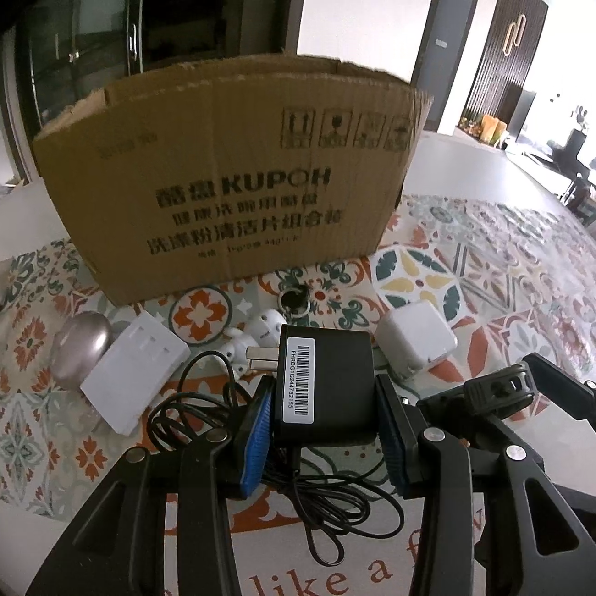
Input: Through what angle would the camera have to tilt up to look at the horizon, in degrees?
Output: 53
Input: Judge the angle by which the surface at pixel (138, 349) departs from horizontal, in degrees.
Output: 3
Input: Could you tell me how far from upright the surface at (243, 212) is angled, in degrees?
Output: 3
